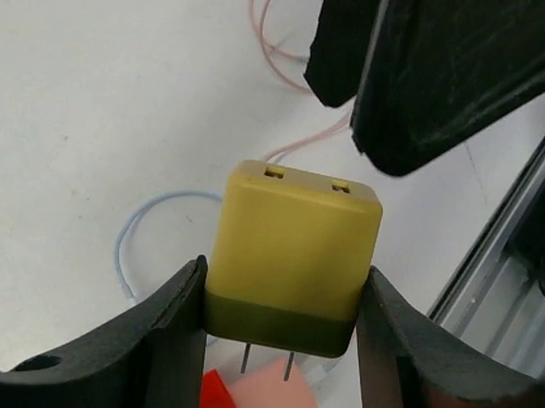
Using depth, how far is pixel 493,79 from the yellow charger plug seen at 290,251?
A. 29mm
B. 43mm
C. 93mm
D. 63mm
D

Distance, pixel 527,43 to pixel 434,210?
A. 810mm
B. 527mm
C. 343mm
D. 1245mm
C

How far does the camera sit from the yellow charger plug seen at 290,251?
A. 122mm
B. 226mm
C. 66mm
A

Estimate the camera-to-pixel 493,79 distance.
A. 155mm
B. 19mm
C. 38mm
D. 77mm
D

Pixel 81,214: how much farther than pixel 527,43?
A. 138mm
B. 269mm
B

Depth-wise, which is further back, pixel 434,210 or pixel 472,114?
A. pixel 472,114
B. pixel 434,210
B

